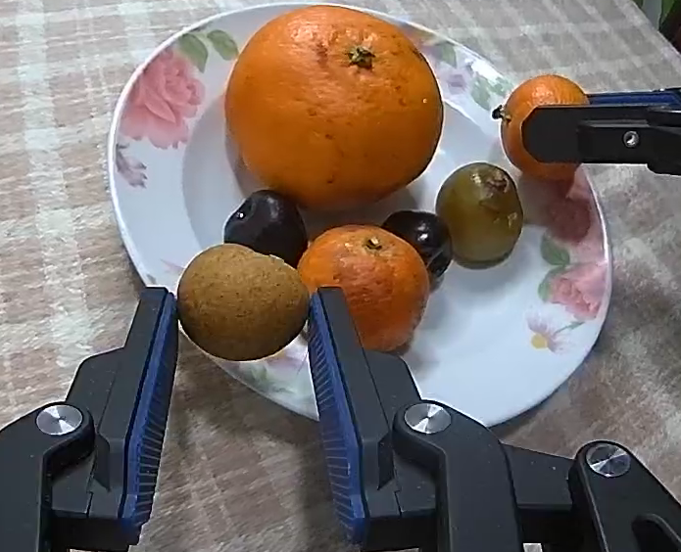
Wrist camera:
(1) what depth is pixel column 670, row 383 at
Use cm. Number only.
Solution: 22
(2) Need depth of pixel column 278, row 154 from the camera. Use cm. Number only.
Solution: 18
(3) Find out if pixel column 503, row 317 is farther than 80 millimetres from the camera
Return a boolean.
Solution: true
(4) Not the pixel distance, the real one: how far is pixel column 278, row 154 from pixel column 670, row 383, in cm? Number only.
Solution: 19
